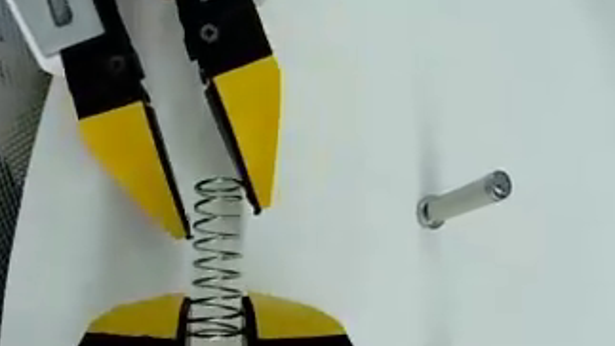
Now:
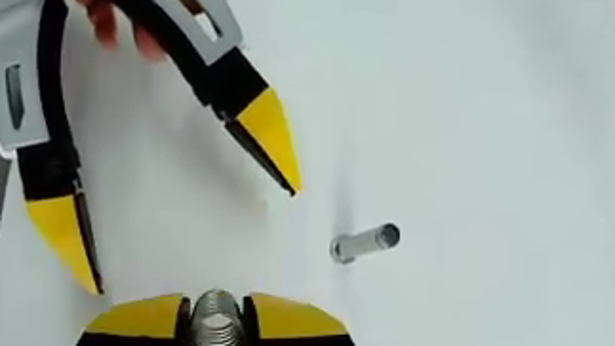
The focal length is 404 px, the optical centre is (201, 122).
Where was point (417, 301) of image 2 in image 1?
[503, 274]
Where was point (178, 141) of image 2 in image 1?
hidden
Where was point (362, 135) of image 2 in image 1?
[442, 87]
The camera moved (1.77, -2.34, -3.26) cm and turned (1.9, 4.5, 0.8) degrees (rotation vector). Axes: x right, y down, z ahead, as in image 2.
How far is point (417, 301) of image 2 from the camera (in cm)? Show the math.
Match in image 1: (503, 274)
Lens distortion: too large to triangulate
Depth by eye ≈ 19.9 cm
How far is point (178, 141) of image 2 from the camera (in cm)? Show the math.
Match in image 1: hidden, so can't triangulate
Depth by eye ≈ 23.9 cm
